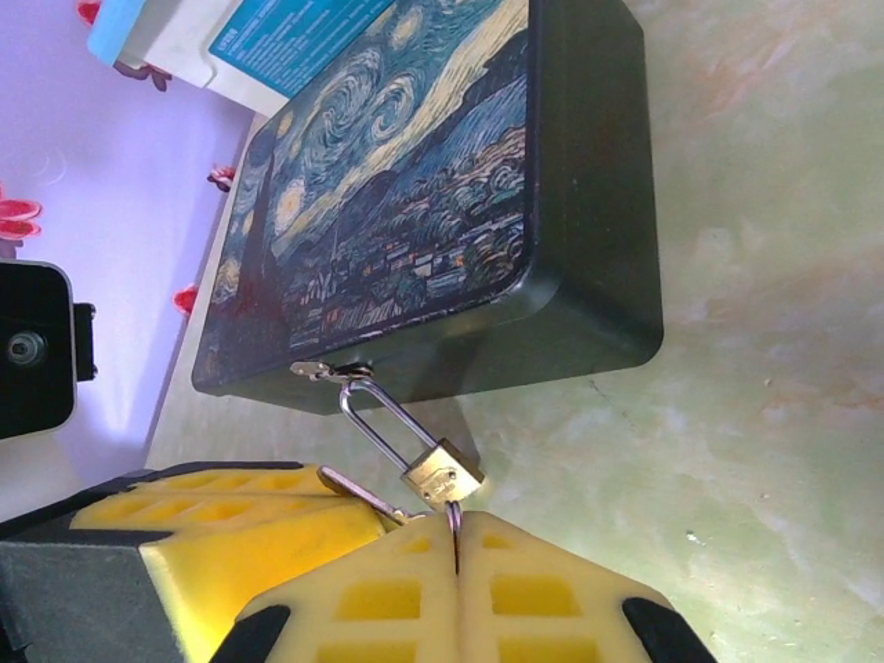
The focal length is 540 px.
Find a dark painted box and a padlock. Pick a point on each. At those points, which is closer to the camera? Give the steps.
Dark painted box: pixel (444, 227), depth: about 17.6 cm
Padlock: pixel (444, 475), depth: about 23.8 cm
Compare the depths: 17.6 < 23.8
Closer to the camera: dark painted box
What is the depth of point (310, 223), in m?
0.254
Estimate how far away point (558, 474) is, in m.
0.218
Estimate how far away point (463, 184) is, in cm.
17.5
